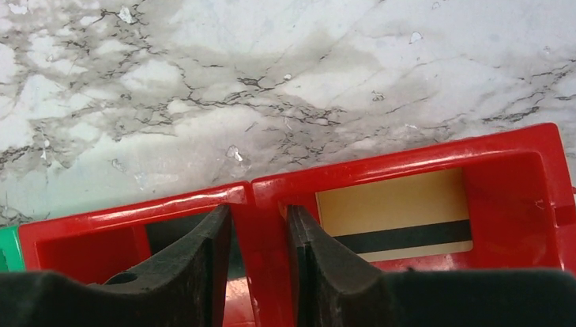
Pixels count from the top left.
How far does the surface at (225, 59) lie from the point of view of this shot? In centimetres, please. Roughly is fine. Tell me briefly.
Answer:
The depth of the surface at (225, 59) is 22 cm.
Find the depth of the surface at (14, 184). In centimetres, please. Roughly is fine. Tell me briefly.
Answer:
In this image, the depth of the surface at (14, 184) is roughly 25 cm.
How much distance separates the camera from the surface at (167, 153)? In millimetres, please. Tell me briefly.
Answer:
The camera sees the surface at (167, 153) at a depth of 232 mm.
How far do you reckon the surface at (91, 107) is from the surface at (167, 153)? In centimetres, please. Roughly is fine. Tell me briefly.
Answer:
The real-world distance between the surface at (91, 107) and the surface at (167, 153) is approximately 7 cm.
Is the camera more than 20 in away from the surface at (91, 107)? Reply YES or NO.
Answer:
NO
